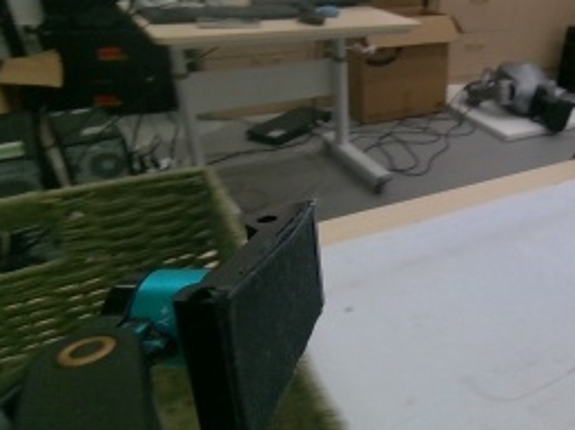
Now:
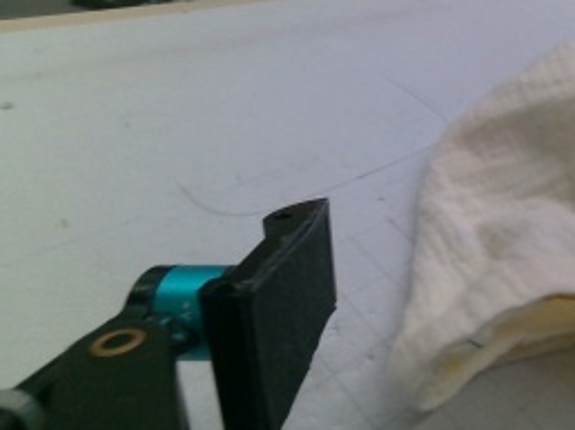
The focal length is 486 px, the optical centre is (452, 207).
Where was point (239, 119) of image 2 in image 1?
[481, 320]
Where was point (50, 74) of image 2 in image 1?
[361, 282]
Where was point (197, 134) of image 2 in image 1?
[460, 334]
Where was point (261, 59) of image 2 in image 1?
[480, 265]
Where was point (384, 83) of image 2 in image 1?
[566, 287]
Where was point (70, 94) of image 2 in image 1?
[377, 299]
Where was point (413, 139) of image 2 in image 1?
out of view
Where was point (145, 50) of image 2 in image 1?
[407, 259]
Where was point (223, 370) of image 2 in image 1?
on the gripper
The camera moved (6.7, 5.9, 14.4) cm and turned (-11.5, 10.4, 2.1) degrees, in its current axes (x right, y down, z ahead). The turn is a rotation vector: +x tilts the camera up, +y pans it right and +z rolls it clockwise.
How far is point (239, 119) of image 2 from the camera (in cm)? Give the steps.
In image 1: (481, 320)
Lens distortion: small
Without the rotation = (481, 320) rotated by (11.5, -10.4, -2.1) degrees = (395, 221)
Shift in x = 395 - 239 = 156 px
Pixels from centre = 395 - 452 = -57 px
Depth = (focal length * move right - pixels from centre * move ahead) / shift = (486 * 6.7 - (-57) * 14.4) / 156 = (3256.2 - (-820.8)) / 156 = 4077 / 156 = 26.1 cm
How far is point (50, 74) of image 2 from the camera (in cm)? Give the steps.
In image 1: (361, 282)
Lens distortion: too large to triangulate
Depth ~ 26.3 cm
